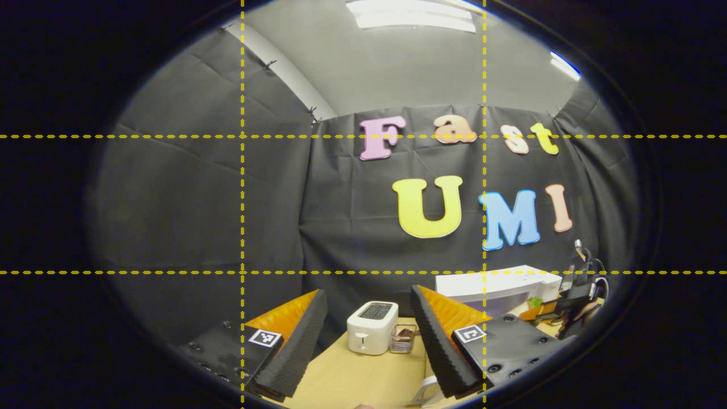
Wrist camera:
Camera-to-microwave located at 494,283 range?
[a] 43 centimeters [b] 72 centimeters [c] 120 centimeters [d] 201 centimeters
a
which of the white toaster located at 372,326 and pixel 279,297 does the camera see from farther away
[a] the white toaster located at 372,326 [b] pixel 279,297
b
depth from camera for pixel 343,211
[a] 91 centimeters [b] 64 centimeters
a
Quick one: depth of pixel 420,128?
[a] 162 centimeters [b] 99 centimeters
b
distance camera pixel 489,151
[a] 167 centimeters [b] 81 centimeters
b
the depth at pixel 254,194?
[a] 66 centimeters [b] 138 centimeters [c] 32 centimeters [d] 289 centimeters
a
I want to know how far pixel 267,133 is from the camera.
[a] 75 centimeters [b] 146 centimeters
a
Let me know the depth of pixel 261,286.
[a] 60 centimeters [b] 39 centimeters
a
